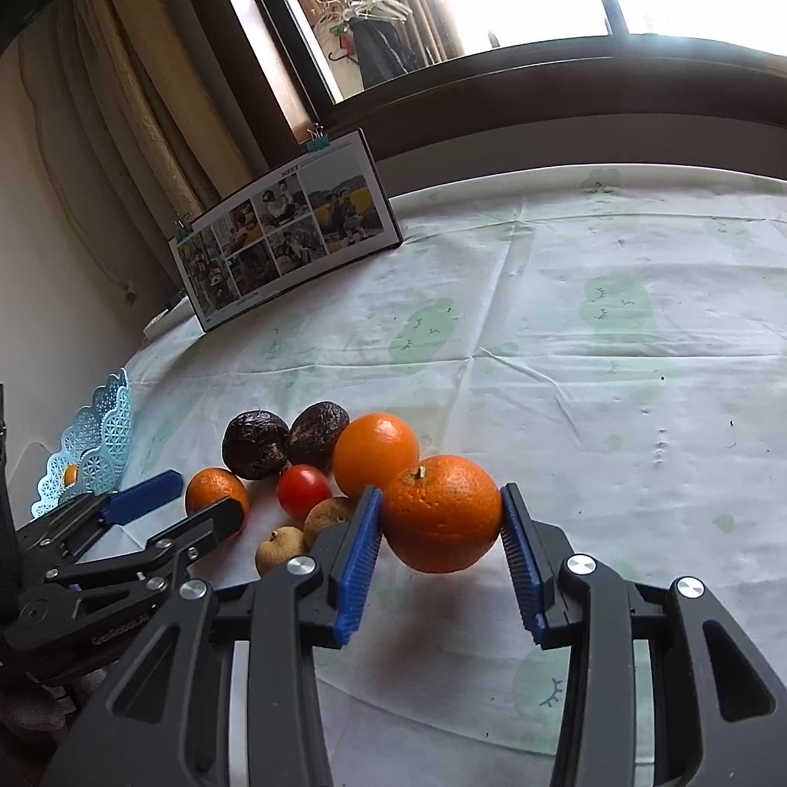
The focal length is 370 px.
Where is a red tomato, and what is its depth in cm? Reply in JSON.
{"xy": [301, 487], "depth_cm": 15.4}
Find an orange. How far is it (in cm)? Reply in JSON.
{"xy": [442, 507], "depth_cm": 10.1}
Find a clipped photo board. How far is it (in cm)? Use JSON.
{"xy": [318, 214], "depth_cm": 35.6}
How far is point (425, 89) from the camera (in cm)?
59.1
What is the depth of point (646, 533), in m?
0.11
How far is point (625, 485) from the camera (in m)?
0.13
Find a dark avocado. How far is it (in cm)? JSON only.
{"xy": [254, 444], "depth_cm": 17.5}
